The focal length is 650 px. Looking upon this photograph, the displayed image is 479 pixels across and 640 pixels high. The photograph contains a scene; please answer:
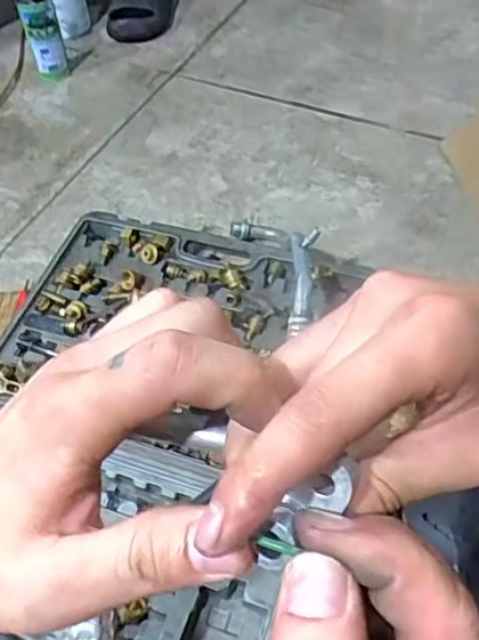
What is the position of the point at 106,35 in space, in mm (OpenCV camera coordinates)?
(-287, -612, 1404)

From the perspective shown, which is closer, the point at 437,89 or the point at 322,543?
the point at 322,543

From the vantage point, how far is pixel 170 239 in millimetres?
937

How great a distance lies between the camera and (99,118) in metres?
1.208

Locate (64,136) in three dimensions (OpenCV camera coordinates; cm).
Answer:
(-32.4, -33.9, 119.3)

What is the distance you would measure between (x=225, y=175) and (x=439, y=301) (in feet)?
3.106

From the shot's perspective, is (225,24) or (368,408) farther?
(225,24)

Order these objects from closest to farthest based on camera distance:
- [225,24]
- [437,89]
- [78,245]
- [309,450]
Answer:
[309,450] < [78,245] < [437,89] < [225,24]

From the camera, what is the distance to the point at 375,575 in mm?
159

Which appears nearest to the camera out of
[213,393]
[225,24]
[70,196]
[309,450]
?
[309,450]

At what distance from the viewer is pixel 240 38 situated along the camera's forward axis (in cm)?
136.7

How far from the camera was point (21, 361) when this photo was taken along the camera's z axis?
2.656 feet

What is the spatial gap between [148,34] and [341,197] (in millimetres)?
654

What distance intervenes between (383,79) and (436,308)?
3.895 ft

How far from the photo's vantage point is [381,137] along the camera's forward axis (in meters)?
1.140

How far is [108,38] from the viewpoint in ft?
4.605

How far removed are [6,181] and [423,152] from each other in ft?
2.350

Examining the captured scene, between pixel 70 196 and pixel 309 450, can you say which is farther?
pixel 70 196

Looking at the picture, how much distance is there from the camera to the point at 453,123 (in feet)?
3.774

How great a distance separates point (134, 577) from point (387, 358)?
89 mm

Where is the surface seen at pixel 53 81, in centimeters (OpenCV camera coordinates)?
(-38.3, -48.9, 132.8)

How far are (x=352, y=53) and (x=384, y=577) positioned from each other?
1323mm

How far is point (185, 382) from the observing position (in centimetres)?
17.7
